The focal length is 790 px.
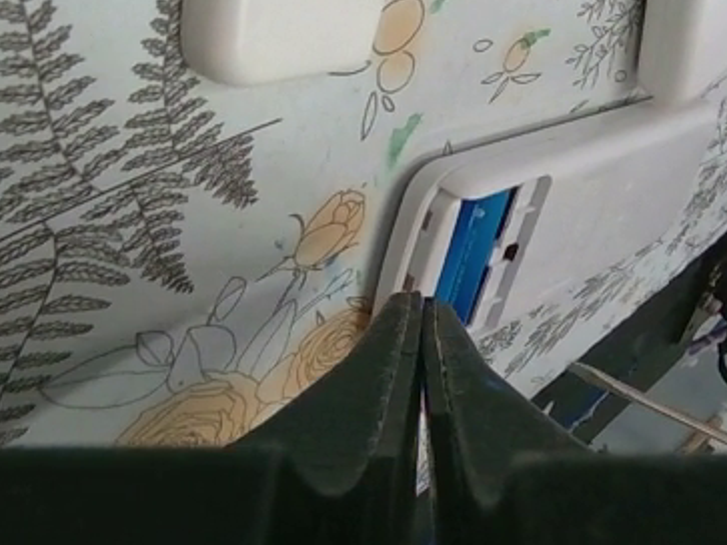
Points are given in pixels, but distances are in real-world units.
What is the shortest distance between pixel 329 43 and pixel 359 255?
2.38 inches

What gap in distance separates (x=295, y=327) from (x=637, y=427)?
0.433 metres

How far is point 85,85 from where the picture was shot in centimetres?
10.5

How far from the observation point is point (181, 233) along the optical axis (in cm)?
13.3

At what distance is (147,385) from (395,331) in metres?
0.054

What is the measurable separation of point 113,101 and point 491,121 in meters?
0.096

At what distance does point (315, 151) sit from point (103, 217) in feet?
0.134

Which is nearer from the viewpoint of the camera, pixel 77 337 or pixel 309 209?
pixel 77 337

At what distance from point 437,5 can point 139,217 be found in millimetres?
66

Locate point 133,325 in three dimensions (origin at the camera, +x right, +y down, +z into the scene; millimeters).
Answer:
(-39, 9, 138)

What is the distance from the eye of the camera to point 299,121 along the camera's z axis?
0.136 meters

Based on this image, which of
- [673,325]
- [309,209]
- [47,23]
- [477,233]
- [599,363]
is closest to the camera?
[47,23]

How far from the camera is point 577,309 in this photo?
302mm

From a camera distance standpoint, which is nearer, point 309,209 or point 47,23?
point 47,23

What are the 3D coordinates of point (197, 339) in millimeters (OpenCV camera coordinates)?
(-31, 12, 152)

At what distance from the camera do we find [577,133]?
19.5 cm

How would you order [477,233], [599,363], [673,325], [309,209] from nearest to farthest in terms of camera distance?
[309,209], [477,233], [599,363], [673,325]

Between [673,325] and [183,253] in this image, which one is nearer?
[183,253]

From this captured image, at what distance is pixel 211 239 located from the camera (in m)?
0.139

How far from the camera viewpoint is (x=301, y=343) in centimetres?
17.9

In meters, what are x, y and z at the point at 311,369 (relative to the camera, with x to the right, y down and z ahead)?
(-0.012, 0.023, 0.188)

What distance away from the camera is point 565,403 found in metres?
0.375

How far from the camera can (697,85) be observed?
207mm
